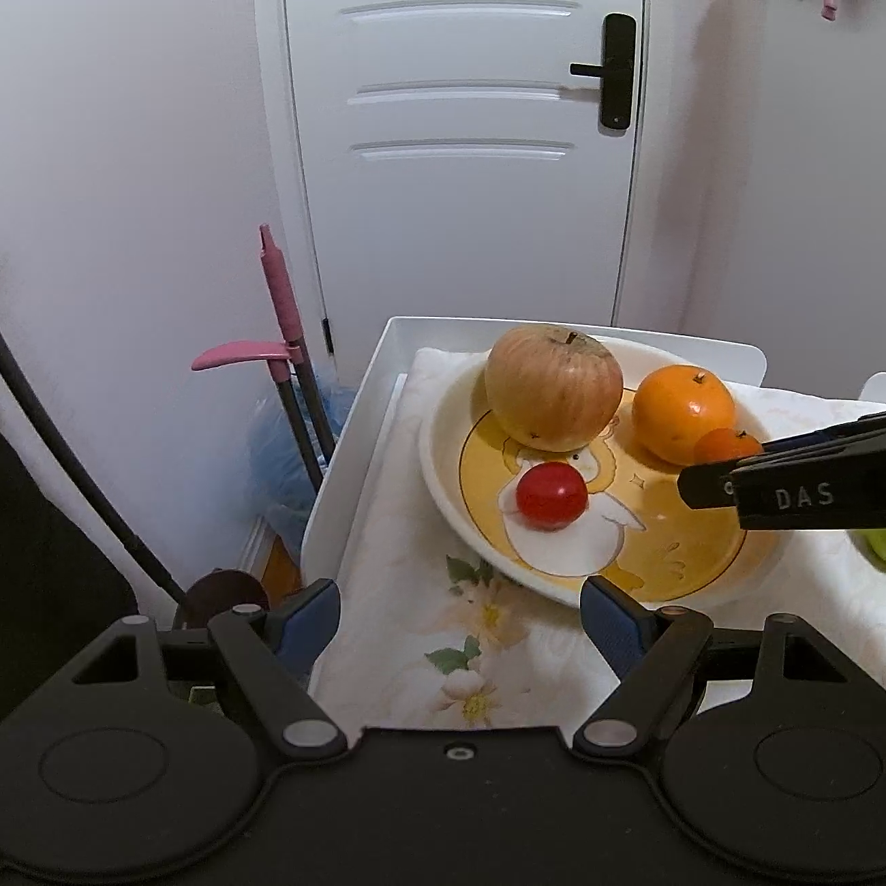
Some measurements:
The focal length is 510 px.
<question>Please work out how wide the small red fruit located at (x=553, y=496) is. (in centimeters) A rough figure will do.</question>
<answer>Roughly 3 centimeters.</answer>
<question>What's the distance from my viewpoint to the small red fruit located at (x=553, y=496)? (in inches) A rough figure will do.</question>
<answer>Its depth is about 9 inches.</answer>
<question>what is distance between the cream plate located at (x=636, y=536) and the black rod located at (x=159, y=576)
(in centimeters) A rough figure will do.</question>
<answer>Looks like 44 centimeters.</answer>
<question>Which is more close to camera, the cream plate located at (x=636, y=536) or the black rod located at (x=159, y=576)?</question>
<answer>Closer: the cream plate</answer>
